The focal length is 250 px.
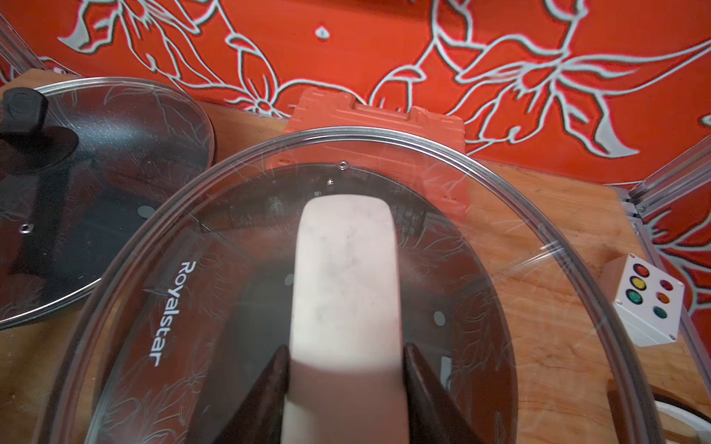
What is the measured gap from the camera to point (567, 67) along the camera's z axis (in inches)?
12.86

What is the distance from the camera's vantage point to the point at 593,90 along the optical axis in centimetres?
34.0

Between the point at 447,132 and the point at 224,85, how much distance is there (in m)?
0.408

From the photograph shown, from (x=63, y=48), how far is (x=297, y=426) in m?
0.771

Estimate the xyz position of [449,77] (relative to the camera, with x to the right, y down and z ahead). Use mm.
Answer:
(152, -194, 371)

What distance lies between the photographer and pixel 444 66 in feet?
1.184

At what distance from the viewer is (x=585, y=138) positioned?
39.0cm

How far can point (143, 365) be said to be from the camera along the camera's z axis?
5.51 inches

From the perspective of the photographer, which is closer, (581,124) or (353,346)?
(353,346)

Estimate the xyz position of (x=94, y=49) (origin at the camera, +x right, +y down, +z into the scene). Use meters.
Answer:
(-0.479, -0.296, 0.469)

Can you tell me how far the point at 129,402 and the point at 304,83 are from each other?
43.0 centimetres

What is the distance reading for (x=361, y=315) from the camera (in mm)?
86

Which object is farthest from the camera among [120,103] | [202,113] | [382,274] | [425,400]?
[120,103]

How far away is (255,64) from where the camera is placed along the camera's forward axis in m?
0.425

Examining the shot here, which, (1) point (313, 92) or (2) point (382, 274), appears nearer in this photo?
(2) point (382, 274)

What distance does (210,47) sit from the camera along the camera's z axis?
420mm

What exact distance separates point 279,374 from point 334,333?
0.80 inches
